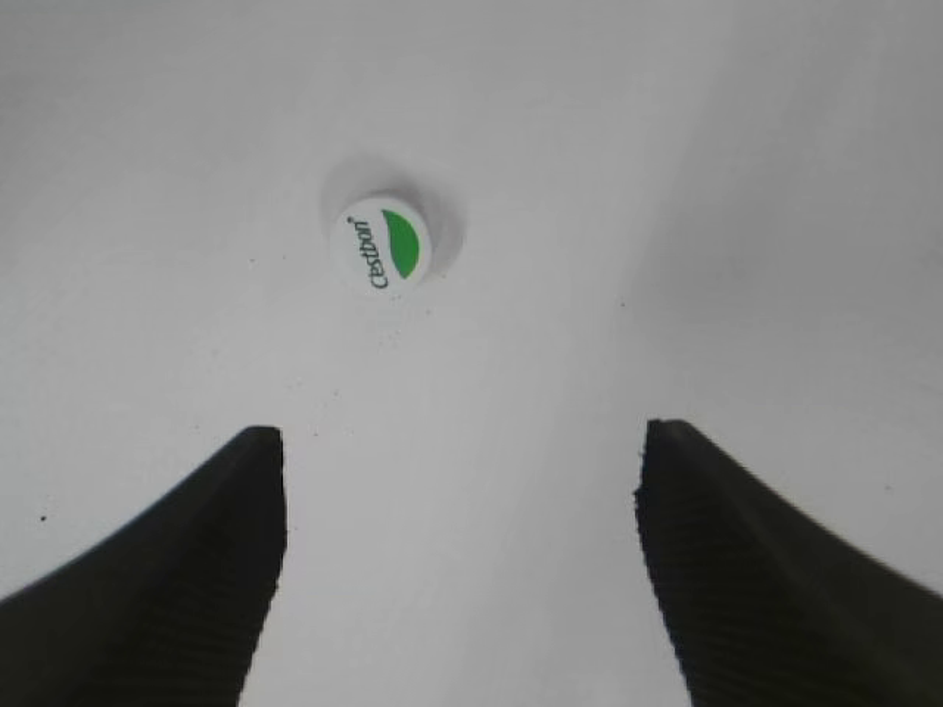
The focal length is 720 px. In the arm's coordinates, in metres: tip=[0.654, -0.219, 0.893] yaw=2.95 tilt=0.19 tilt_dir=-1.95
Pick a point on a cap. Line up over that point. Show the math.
Cap: at (386, 243)
Spot straight below the gripper: (450, 328)
Gap right in the picture ≈ -0.018 m
Gap up in the picture ≈ 0.027 m
Picture right, in the arm's axes = (cos(yaw), sin(yaw)) = (cos(2.95), sin(2.95)) = (-0.982, 0.190)
Picture up, in the arm's axes = (-sin(yaw), cos(yaw)) = (-0.190, -0.982)
Move = gap right × picture right + gap up × picture up = -0.018 × (-0.982, 0.190) + 0.027 × (-0.190, -0.982) = (0.013, -0.030) m
Target = tip + move = (0.654, -0.219) + (0.013, -0.030) = (0.667, -0.249) m
Distance to move = √(0.013² + (-0.030)²) = 0.033 m
Lined up before moving (within 0.02 m)? 0.033 ≥ 0.02, so no
